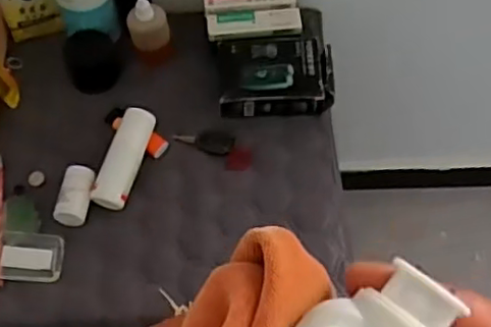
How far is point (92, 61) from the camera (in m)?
0.792
